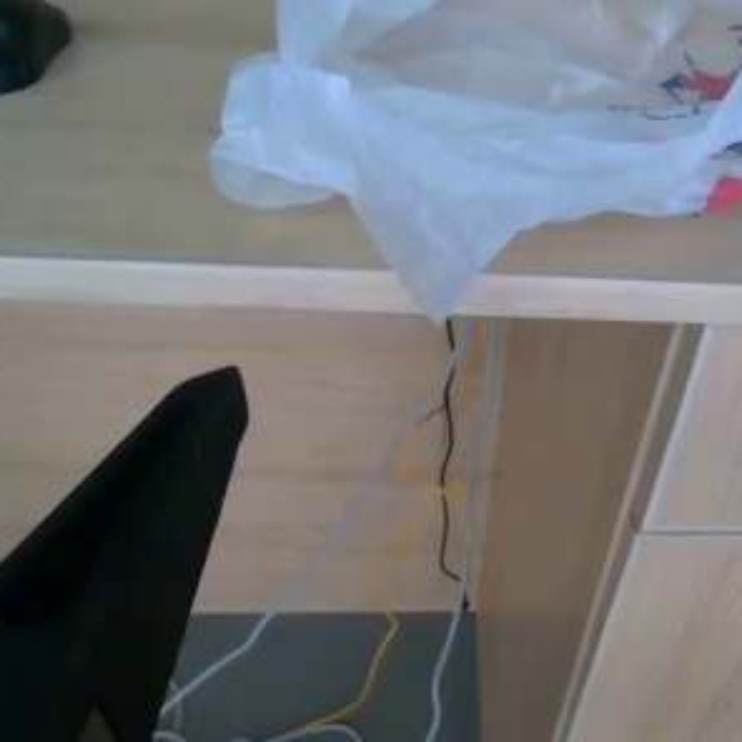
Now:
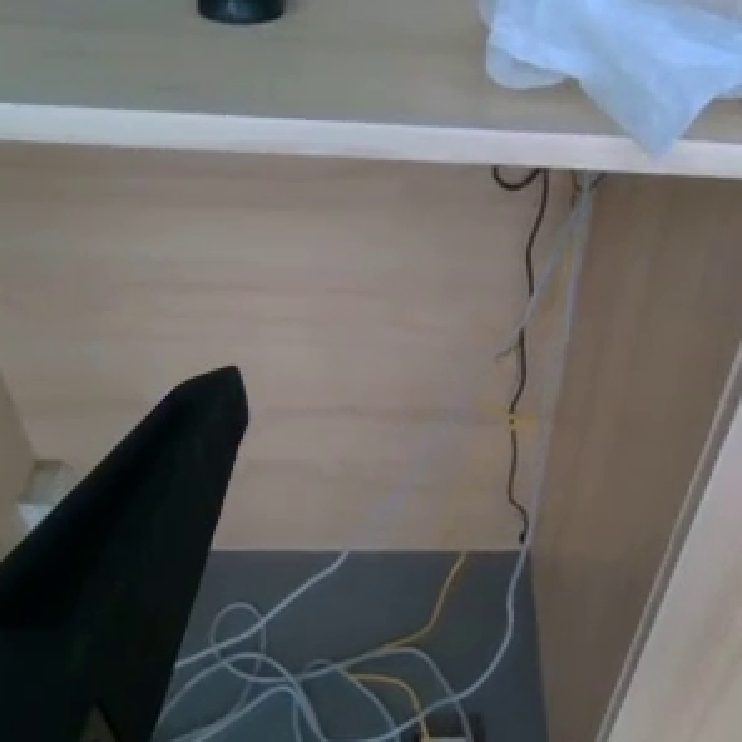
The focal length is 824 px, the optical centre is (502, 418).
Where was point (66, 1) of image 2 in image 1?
out of view
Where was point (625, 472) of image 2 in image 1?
[536, 579]
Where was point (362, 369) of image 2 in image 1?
[274, 431]
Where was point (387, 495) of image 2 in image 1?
[315, 557]
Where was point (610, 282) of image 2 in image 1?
[526, 354]
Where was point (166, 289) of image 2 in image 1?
[47, 349]
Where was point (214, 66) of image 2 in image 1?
out of view
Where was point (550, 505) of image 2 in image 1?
[485, 576]
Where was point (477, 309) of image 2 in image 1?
[397, 368]
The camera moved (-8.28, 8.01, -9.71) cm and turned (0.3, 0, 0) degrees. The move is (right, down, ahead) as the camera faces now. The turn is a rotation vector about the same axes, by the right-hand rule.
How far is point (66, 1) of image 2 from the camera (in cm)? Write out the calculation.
Match in image 1: out of view, so can't triangulate
Estimated depth ≈ 45.7 cm
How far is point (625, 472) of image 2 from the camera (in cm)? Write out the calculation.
Match in image 1: (536, 579)
Lens distortion: small
With the camera's turn undone = (536, 579) rotated by (-0.3, 0, 0) degrees = (536, 583)
Disparity in y = 583 - 472 = 111 px
Pixels from centre = 583 - 418 = 165 px
Depth = (focal length × move down - pixels from centre × move ahead) / disparity = (824 × 8.01 - 165 × (-9.71)) / 111 = (6600.24 - (-1602.15)) / 111 = 8202.39 / 111 = 73.9 cm
